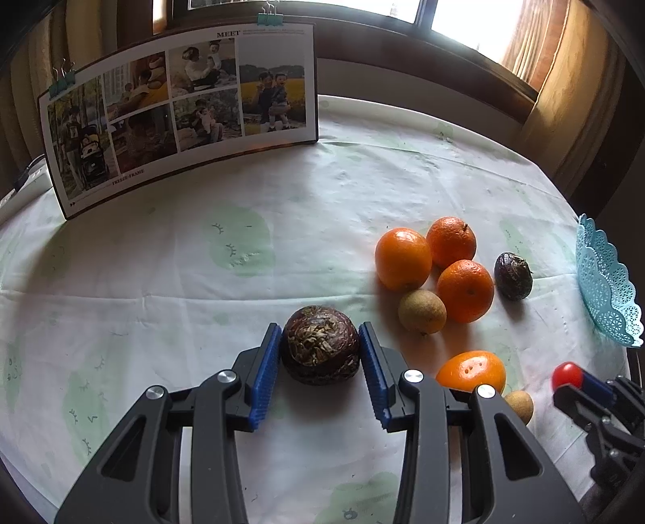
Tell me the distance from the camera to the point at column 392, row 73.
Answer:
~48.2 cm
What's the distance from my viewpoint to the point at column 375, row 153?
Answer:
~25.1 cm
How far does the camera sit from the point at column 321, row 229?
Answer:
~17.5 cm
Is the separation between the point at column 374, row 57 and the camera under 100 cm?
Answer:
yes
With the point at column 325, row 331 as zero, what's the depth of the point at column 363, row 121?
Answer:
~19.1 cm
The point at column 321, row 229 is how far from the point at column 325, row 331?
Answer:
~8.6 cm
